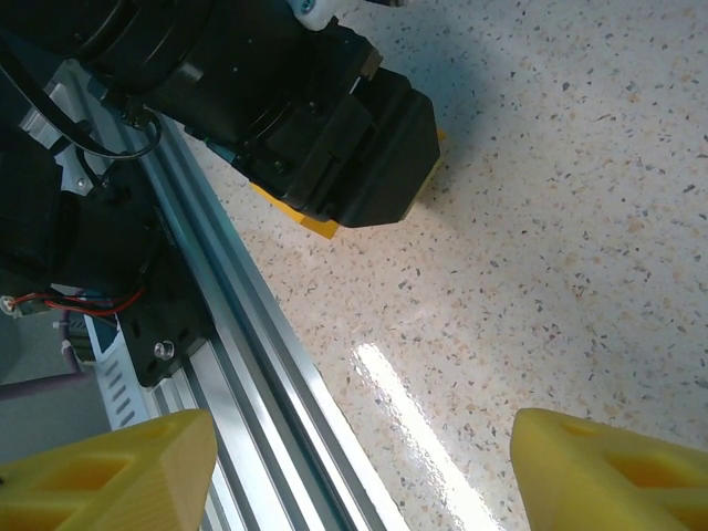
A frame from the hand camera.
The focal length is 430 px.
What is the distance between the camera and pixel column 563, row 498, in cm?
7.2
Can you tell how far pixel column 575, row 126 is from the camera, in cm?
20.1
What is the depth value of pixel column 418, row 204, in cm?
23.2
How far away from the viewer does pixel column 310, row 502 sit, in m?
0.226
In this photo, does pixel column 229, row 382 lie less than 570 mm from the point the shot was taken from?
yep
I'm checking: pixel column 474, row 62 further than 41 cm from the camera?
nope
